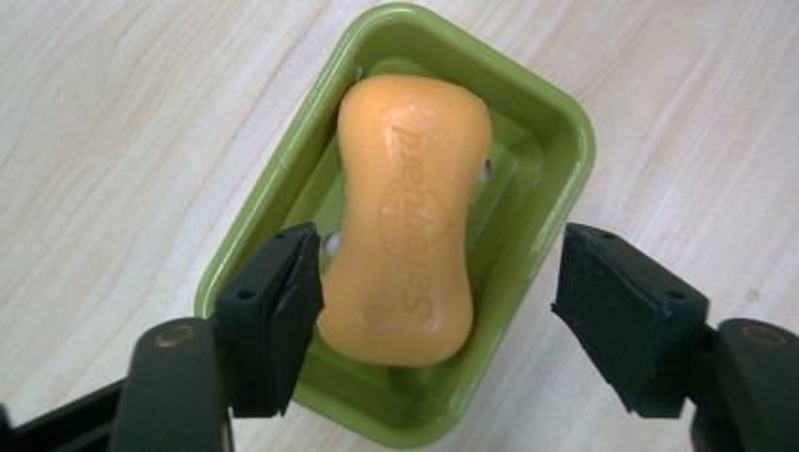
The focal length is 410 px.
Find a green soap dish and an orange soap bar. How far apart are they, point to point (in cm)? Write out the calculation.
Green soap dish: at (400, 405), depth ≈ 13.8 cm
Orange soap bar: at (415, 123), depth ≈ 12.4 cm
Offset across the image ≈ 9.2 cm
Depth offset = 13.8 - 12.4 = 1.4 cm
Total distance = √(offset across the image² + depth offset²) = √(9.2² + 1.4²) = 9.3 cm
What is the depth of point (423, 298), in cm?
12.4
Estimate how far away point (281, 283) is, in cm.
7.7
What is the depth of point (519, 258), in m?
0.136
